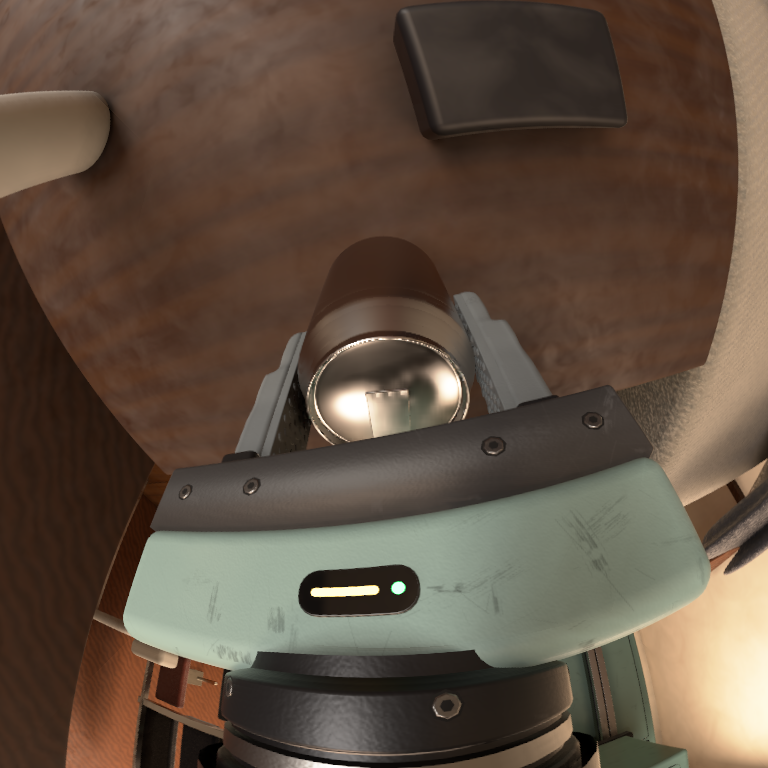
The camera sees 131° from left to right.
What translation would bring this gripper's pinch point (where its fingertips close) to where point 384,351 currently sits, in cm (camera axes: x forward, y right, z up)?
(-5.1, 0.0, -1.4)

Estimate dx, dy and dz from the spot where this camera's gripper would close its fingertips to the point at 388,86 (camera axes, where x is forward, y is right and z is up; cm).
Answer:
(2.0, 0.3, 18.5)

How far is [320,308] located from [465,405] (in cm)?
6.2

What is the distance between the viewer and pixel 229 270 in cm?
25.6

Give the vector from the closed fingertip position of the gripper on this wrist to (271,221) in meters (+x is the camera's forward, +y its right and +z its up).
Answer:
(0.082, -0.089, 0.104)

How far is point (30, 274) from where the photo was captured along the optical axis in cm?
22.5

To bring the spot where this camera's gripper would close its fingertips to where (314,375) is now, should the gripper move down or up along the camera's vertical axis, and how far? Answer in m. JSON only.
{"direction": "down", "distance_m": 0.022}

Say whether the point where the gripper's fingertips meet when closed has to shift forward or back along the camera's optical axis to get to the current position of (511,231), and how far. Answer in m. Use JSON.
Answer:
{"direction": "forward", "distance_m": 0.089}

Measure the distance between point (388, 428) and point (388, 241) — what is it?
9.5 centimetres

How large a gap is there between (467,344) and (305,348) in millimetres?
55

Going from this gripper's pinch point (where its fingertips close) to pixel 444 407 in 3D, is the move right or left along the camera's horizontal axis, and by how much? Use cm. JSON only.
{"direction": "right", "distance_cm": 2.0}

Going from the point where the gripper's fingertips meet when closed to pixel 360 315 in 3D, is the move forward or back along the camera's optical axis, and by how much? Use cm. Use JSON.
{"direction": "back", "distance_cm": 5.1}

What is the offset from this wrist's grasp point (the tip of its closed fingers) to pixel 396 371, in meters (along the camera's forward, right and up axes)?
(-0.046, 0.003, -0.020)

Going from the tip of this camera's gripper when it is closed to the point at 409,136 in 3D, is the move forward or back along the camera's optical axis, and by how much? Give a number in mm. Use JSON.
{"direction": "forward", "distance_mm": 45}

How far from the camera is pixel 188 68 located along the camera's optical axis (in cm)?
14.3

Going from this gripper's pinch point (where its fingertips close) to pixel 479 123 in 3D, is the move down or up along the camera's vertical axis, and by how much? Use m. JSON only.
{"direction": "up", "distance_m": 0.123}

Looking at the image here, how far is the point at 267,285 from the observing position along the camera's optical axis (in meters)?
0.267

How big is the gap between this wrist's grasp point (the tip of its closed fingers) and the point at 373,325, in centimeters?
5.4

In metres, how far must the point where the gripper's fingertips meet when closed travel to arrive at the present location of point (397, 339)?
0.058

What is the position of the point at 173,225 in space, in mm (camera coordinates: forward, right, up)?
(226, -180, 135)
